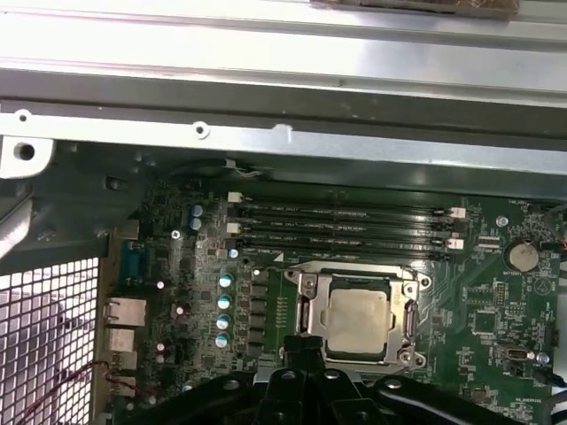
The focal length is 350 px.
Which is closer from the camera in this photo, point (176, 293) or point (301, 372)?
point (301, 372)

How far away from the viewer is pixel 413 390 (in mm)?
103

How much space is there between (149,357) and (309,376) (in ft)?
0.551

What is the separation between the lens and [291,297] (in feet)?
0.804

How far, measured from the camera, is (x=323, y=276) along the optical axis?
23.8cm

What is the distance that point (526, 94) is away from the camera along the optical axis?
0.889 ft

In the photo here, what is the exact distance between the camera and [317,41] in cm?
27.2

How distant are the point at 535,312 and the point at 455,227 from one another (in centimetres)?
9.1

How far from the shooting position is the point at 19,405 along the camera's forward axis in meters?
0.149

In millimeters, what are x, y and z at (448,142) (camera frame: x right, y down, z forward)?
(47, -21, 97)

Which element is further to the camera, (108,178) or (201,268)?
(201,268)

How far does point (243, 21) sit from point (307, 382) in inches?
10.33

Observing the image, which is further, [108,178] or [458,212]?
[458,212]

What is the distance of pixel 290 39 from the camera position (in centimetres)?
27.3

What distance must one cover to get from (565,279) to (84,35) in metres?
0.410

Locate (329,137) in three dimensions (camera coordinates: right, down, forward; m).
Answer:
(0.013, -0.022, 0.097)

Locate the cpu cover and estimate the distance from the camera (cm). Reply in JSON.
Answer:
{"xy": [354, 277], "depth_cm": 24.2}

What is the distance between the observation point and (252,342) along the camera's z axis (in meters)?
0.243
